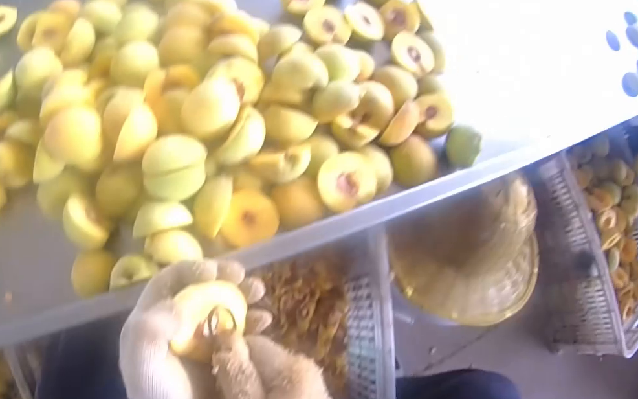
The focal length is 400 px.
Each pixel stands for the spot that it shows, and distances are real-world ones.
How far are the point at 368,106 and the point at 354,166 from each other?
87 mm

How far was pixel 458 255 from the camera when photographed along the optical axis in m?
0.59

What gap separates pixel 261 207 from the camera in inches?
16.94

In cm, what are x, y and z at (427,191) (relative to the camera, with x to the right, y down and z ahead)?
(12.7, -1.0, 45.4)

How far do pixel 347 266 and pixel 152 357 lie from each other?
52.3cm

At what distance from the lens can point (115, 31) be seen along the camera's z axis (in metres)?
0.42

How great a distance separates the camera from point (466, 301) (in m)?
0.60

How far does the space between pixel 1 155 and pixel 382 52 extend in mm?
541

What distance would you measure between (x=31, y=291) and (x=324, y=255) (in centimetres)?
48.0

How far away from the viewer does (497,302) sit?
61.1 centimetres

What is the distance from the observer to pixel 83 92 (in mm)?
365

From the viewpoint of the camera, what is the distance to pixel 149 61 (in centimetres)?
40.9

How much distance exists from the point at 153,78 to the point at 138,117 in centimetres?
6.1

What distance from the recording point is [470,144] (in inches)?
19.22

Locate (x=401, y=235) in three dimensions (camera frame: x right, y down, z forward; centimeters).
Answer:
(12.5, 5.3, 59.5)

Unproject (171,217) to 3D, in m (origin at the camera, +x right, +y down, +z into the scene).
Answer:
(-0.145, 0.017, 0.375)

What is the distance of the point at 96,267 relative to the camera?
370mm

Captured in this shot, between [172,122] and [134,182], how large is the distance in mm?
78
